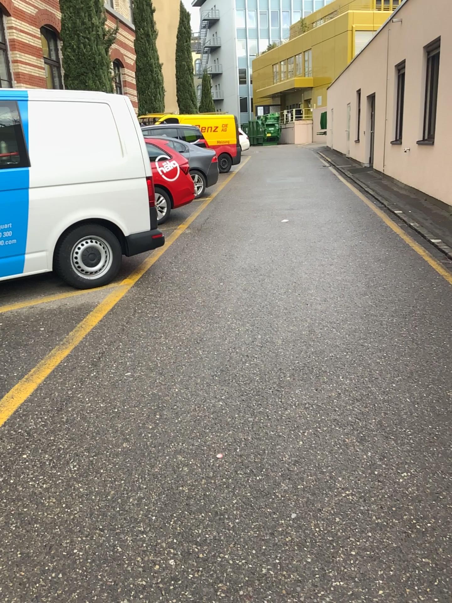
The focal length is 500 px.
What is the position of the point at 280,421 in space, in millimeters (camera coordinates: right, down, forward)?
(298, 683, 2711)

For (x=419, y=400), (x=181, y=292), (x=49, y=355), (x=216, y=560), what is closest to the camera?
(x=216, y=560)

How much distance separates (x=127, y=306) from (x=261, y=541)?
2.86 metres

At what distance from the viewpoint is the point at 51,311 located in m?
4.43

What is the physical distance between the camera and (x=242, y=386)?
3082 mm

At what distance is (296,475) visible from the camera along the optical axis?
7.48 feet

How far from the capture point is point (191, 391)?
3.04 metres

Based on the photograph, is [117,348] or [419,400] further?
[117,348]

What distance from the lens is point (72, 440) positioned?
2.58 metres

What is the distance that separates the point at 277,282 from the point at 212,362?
169cm

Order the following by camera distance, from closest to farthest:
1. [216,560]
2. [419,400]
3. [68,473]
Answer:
[216,560]
[68,473]
[419,400]

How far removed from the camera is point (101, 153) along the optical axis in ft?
16.3

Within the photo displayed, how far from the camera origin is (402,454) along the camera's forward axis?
241 centimetres

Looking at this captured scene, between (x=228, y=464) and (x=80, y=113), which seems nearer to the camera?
(x=228, y=464)

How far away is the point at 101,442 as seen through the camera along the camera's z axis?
8.39 feet

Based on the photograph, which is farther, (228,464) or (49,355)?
(49,355)

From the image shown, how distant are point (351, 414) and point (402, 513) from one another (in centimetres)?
75

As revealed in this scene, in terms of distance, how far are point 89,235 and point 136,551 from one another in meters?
3.46

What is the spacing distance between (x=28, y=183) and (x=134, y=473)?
312 centimetres

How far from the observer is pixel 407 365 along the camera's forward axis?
10.9 ft

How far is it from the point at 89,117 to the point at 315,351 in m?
3.15

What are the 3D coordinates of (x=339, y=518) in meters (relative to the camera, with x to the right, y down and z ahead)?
(0.46, 0.90, 2.02)

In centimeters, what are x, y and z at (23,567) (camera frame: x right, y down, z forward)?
(-74, 100, 185)
